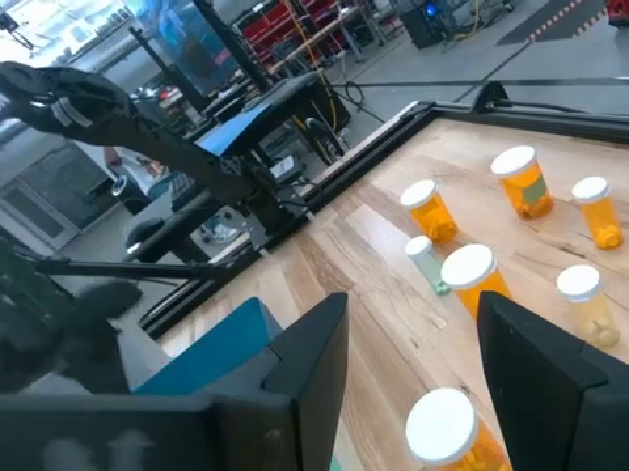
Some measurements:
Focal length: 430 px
### Would someone who claims the medicine bottle at [421, 200] lies right of the image centre be mistaken?
no

### After giving the photo a quarter turn to the right, is the gripper above or below the vial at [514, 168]?
above

### Which vertical edge of the picture, left or right, is nearest to the white cap at [440, 427]?
right

### If the camera fired its flash, would the white cap at [440, 427] catch more of that light than the medicine bottle at [421, 200]?
yes

### In standard image coordinates, is the x value of the vial less than half the image width?
no

### Sorting objects by depth in ascending order, with depth measured from the camera, which comes first, the white cap at [440, 427] or the medicine bottle at [421, 200]?
the white cap

